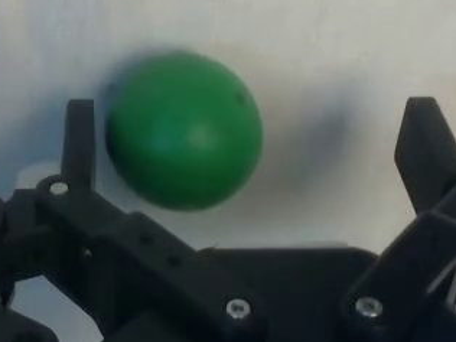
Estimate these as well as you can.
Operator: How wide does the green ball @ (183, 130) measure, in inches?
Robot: 1.7 in
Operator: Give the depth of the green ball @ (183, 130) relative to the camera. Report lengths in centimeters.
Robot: 22.7 cm
